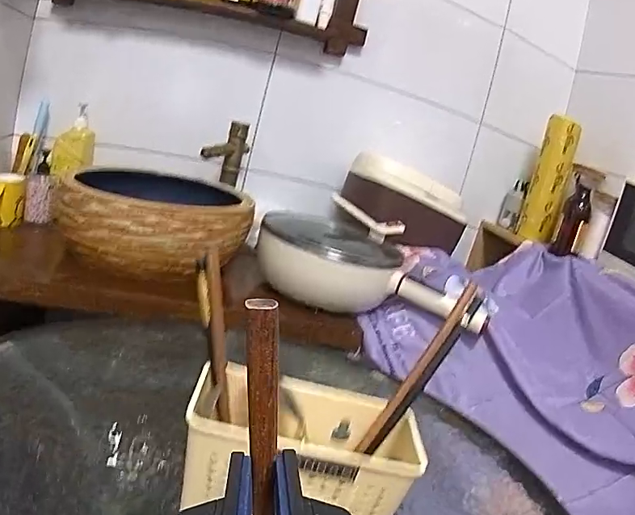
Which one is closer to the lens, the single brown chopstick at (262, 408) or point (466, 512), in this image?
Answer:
The single brown chopstick at (262, 408), it seems.
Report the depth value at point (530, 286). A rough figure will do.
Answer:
Somewhere near 110 centimetres.
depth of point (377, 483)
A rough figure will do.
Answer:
Estimated at 26 centimetres.
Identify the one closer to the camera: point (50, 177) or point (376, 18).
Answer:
The closer one is point (50, 177).
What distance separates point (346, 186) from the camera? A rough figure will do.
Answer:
I'd say 116 centimetres.
